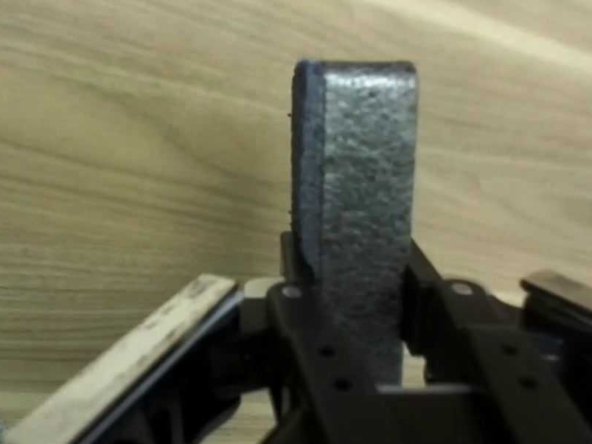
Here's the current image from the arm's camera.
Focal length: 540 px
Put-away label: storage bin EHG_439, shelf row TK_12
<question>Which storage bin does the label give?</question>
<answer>Bin EHG_439</answer>
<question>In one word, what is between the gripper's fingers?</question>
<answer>Block</answer>
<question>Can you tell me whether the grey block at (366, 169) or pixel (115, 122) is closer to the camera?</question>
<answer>the grey block at (366, 169)</answer>
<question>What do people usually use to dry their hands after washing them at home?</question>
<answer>A towel</answer>
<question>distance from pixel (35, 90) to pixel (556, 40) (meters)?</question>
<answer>about 0.288m</answer>
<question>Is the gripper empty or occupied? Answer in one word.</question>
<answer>Occupied</answer>
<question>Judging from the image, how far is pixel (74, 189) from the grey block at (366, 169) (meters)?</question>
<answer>about 0.178m</answer>
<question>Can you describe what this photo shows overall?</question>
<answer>A black gripper is holding a dark grey block with a speckled, worn-looking face and a bluish side. Behind it is a light brown surface with a wood grain pattern. The view is close up and a little blurry.</answer>
